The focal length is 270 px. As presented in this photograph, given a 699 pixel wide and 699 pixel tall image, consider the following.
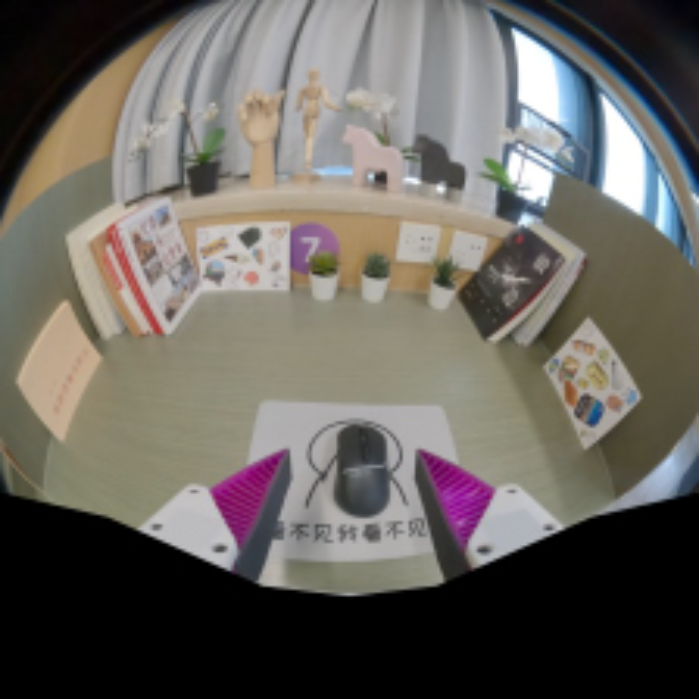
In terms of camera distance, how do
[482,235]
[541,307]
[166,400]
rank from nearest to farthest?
[166,400], [541,307], [482,235]

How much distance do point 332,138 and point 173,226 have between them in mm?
561

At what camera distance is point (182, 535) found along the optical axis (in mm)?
61

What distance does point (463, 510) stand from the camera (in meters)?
0.087

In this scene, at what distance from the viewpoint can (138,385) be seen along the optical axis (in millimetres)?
341

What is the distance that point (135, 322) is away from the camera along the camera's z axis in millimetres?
401

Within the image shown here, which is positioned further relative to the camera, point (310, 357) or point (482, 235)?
point (482, 235)

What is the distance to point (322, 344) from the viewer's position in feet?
1.478

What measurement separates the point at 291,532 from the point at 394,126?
946 millimetres

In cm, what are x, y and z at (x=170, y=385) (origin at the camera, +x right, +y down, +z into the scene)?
(-27.8, 5.7, 35.3)

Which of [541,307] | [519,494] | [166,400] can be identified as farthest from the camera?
[541,307]

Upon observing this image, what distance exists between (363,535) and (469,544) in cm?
21.9

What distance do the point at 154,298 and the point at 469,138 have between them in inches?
38.71

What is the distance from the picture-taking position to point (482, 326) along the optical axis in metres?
0.518

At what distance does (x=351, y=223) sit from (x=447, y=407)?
0.380 m

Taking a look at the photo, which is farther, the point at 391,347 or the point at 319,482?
the point at 391,347

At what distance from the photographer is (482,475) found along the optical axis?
0.293 m

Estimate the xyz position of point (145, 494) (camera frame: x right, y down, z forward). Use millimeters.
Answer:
(-254, 181, 223)

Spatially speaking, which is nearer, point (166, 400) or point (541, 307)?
point (166, 400)

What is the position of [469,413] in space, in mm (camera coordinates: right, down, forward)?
(176, 95, 368)

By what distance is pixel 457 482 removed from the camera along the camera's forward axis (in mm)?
111

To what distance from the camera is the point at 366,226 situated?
1.645 ft

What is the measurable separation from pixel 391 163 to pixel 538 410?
547 mm
